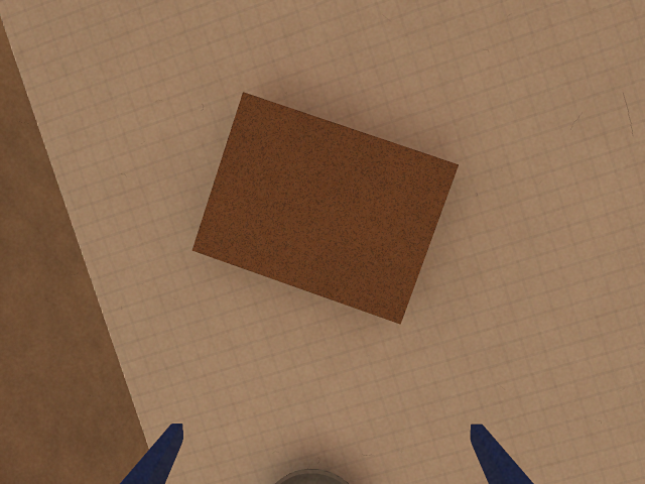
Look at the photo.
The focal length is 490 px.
the box at (324, 207) / pixel (583, 264) distance = 0.218 meters
estimated depth of pixel (124, 146) = 0.417 meters
pixel (554, 250) distance from pixel (101, 28) = 0.421 meters
straight-line distance pixel (319, 317) to pixel (515, 352) = 0.166 meters
d(pixel (12, 94), pixel (124, 146)) = 0.652 meters
the box at (324, 207) distance from viewpoint = 0.371 meters
pixel (515, 352) range from camera = 0.406 meters
depth reading for pixel (319, 317) = 0.415 meters
